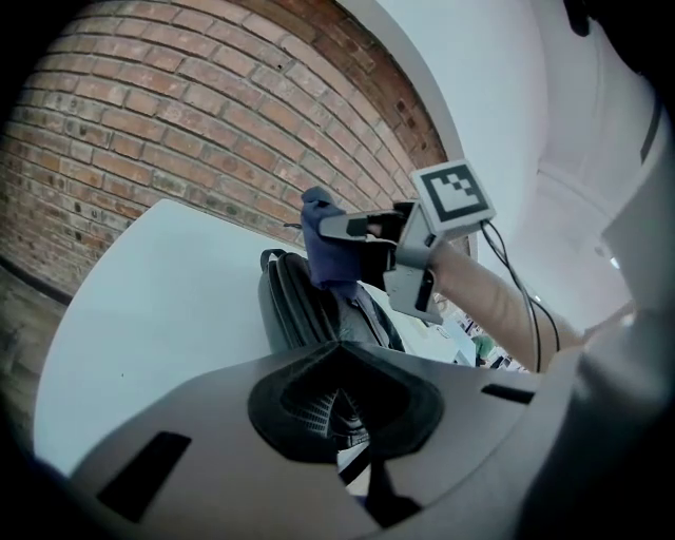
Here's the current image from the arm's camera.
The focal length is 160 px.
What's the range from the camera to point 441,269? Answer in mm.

147 millimeters

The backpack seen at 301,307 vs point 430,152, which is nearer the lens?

the backpack seen at 301,307

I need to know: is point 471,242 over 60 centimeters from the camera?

yep

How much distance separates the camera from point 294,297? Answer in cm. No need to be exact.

18 centimeters

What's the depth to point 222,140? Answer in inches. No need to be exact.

11 inches

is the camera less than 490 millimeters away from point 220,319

yep

